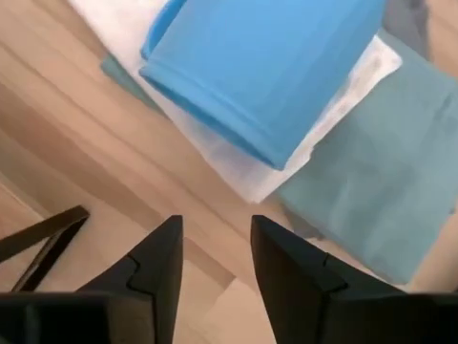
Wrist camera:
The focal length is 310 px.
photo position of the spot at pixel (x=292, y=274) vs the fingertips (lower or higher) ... Lower
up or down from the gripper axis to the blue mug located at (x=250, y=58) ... Up
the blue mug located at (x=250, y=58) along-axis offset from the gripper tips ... 1.4 in
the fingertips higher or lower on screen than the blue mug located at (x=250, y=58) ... Lower
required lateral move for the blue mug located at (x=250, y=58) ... Right
